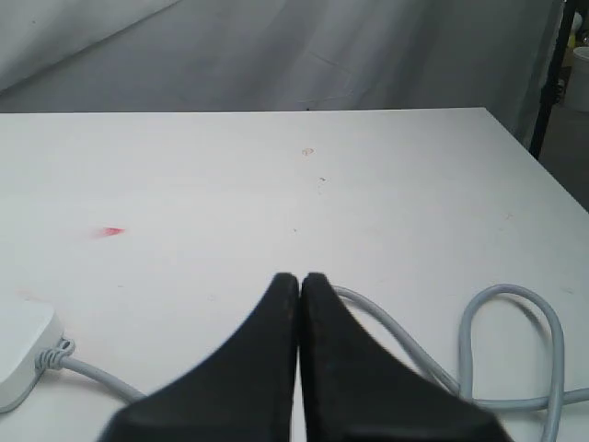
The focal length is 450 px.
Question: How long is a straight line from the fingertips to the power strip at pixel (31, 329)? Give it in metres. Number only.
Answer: 0.251

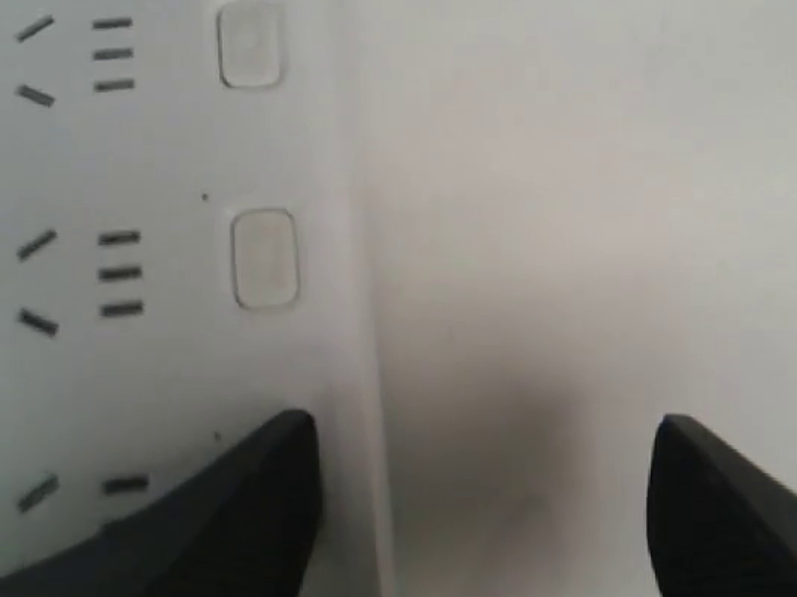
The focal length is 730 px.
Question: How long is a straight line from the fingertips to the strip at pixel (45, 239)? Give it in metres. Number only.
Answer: 0.089

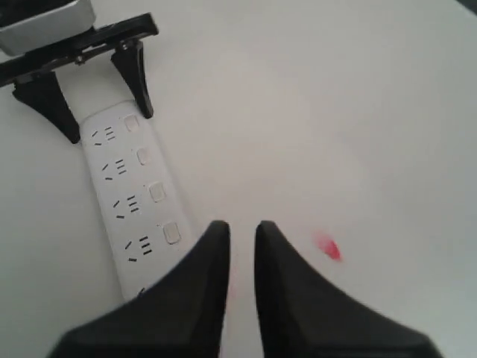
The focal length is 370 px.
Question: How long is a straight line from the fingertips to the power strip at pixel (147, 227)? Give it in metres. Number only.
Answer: 0.228

